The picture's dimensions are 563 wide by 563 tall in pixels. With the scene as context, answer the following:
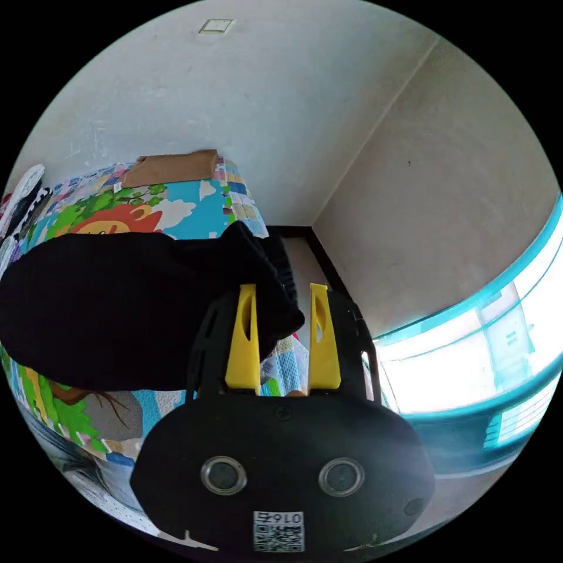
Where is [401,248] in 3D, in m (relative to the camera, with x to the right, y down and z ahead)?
(0.765, -0.241, 0.901)

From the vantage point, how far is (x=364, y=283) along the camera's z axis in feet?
4.03

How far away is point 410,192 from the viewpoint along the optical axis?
74.1 centimetres

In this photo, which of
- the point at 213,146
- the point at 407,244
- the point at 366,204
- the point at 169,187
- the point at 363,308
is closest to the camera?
the point at 169,187

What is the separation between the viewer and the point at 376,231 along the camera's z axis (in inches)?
40.92

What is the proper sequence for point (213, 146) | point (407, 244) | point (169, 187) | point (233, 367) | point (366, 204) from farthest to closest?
1. point (366, 204)
2. point (407, 244)
3. point (213, 146)
4. point (169, 187)
5. point (233, 367)

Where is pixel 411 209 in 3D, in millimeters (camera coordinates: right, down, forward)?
(788, -466, 770)

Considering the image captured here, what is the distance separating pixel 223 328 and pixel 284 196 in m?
1.35

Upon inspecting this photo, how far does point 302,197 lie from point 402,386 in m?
1.78

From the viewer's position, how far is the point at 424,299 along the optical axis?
0.81 meters

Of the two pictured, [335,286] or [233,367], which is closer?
[233,367]

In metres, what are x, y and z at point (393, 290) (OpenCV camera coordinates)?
(0.767, 0.031, 1.005)

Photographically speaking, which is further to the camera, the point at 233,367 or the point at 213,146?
the point at 213,146

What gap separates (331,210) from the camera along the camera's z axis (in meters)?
1.38

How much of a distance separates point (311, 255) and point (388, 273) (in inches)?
31.64

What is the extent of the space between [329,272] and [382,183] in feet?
2.95

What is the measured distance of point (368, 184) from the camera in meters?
0.99

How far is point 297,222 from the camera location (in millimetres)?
1543

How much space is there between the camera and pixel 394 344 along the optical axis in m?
1.11

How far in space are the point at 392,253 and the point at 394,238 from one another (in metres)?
0.10

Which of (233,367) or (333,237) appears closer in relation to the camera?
(233,367)

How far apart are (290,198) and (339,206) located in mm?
430

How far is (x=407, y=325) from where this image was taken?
938mm
